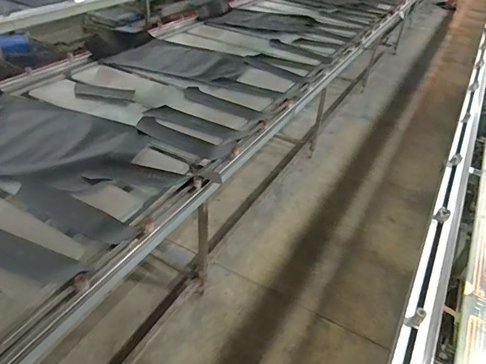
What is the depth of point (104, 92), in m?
1.651
